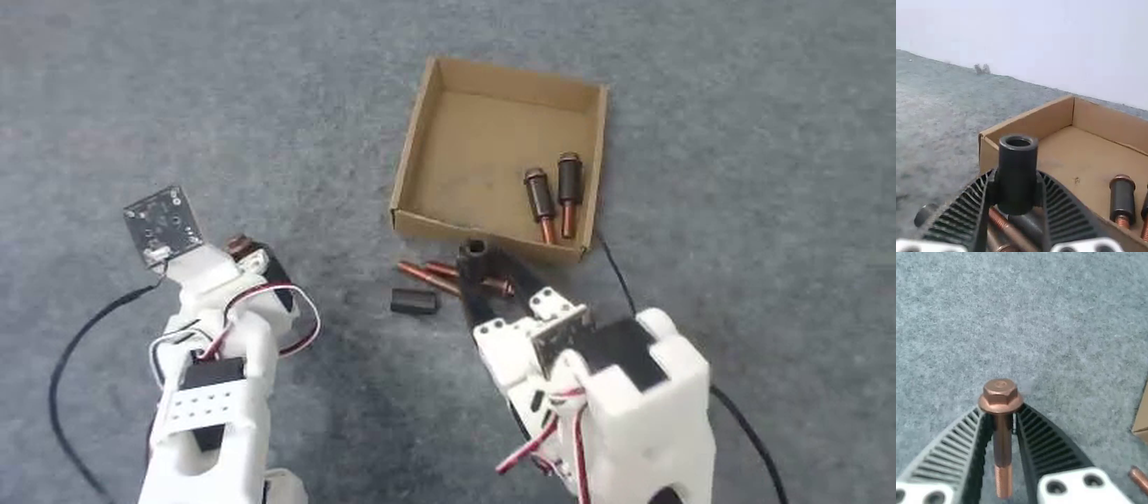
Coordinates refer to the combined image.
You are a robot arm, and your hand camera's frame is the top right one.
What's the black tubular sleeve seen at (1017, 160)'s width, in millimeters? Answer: 18 mm.
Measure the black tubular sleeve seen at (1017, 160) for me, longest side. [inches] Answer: 1.5 in.
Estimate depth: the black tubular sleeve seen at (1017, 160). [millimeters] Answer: 105 mm.
